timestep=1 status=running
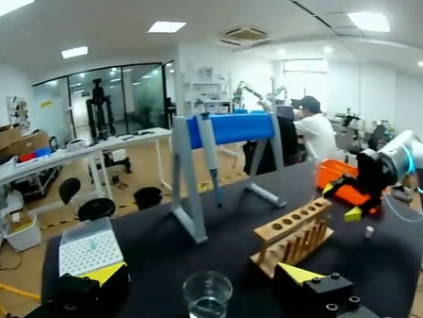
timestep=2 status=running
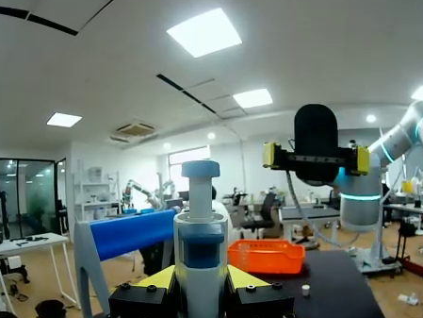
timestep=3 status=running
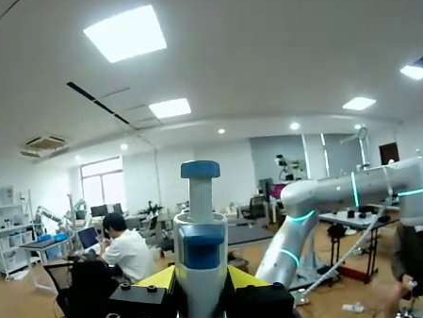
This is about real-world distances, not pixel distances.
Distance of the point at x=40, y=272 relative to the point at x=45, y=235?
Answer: Close to 1.12 m.
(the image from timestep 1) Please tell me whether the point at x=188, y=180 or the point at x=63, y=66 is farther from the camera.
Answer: The point at x=63, y=66, it's more distant.
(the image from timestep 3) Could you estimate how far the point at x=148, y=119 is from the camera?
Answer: It's 3.51 m away.
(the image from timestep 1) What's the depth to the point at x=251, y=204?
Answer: It's 0.59 m away.
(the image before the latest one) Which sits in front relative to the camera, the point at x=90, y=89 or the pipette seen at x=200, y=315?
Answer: Looks like the pipette seen at x=200, y=315.
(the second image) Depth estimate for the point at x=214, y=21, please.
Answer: 1.57 m from the camera.
